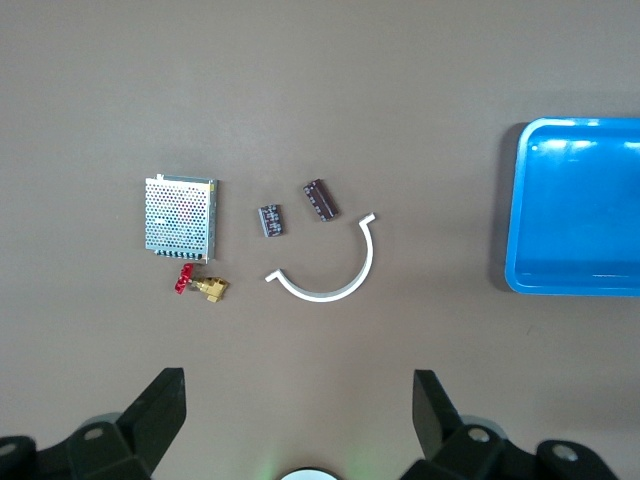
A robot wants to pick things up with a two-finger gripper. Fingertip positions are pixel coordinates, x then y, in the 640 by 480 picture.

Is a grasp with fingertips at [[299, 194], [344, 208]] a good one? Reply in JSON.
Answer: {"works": true}

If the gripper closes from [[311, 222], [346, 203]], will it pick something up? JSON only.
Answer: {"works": true}

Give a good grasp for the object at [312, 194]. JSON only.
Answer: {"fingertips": [[308, 207], [334, 192]]}

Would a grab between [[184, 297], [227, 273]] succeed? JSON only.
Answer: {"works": true}

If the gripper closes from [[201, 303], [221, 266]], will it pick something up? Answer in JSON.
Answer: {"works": true}

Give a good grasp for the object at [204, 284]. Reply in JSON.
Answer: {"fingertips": [[179, 271], [226, 295]]}

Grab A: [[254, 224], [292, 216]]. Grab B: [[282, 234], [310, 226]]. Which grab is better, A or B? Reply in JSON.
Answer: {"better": "A", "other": "finger_hits_object"}

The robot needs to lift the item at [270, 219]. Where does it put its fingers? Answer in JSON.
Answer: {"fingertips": [[258, 223], [286, 215]]}

